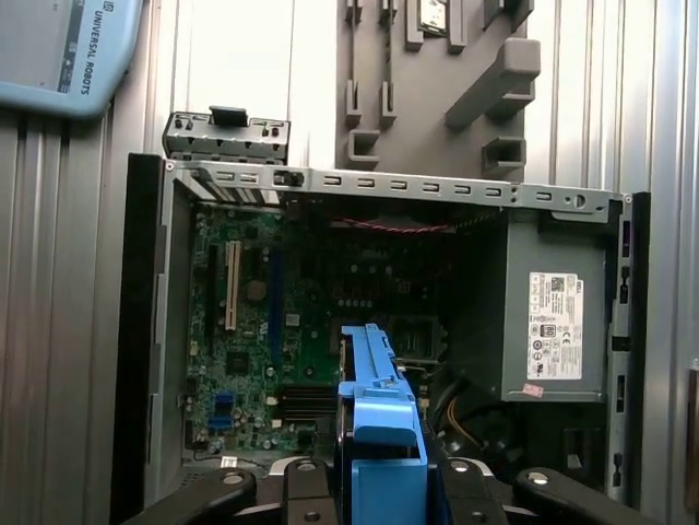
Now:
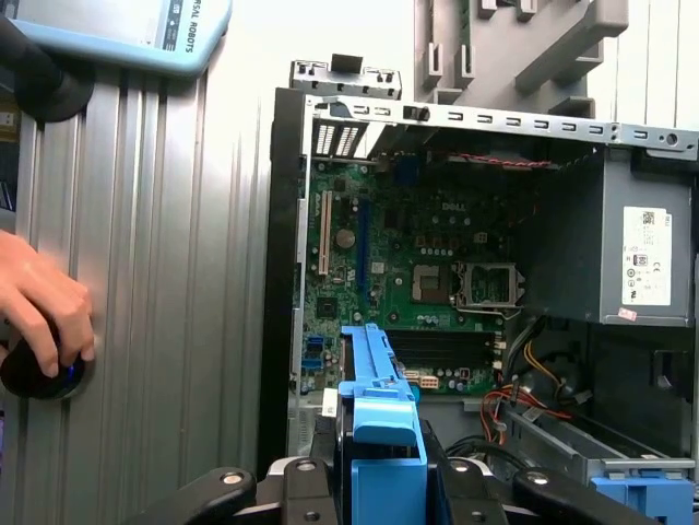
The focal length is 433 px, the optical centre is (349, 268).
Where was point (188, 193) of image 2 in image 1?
[92, 240]
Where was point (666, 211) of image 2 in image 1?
[578, 277]
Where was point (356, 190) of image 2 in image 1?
[269, 238]
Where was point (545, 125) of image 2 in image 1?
[435, 188]
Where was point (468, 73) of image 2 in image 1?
[389, 112]
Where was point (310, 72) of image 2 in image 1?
[188, 127]
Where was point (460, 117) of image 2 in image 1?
[338, 181]
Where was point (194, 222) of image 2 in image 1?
[96, 273]
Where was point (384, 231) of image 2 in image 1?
[300, 281]
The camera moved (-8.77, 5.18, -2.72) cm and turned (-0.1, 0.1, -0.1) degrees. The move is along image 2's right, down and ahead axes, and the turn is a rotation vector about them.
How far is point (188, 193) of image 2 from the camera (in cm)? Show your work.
Same point in image 1: (92, 240)
Lens distortion: small
With the camera's turn undone = (92, 240) rotated by (0.1, -0.1, 0.1) degrees = (91, 239)
Parallax in x = 91 − 188 = -97 px
Pixels from centre = 91 − 349 = -258 px
Depth = (focal length × move right − pixels from centre × move ahead) ÷ parallax = (433 × (-8.77) − (-258) × (-2.72)) ÷ (-97) = (-3797.41 − 701.76) ÷ (-97) = -4499.17 ÷ (-97) = 46.4 cm
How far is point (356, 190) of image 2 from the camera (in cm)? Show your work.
Same point in image 1: (269, 238)
Lens distortion: small
With the camera's turn undone = (269, 238) rotated by (0.1, -0.1, 0.1) degrees = (268, 237)
Parallax in x = 268 − 356 = -88 px
Pixels from centre = 268 − 349 = -81 px
Depth = (focal length × move right − pixels from centre × move ahead) ÷ parallax = (433 × (-8.77) − (-81) × (-2.72)) ÷ (-88) = (-3797.41 − 220.32) ÷ (-88) = -4017.73 ÷ (-88) = 45.7 cm
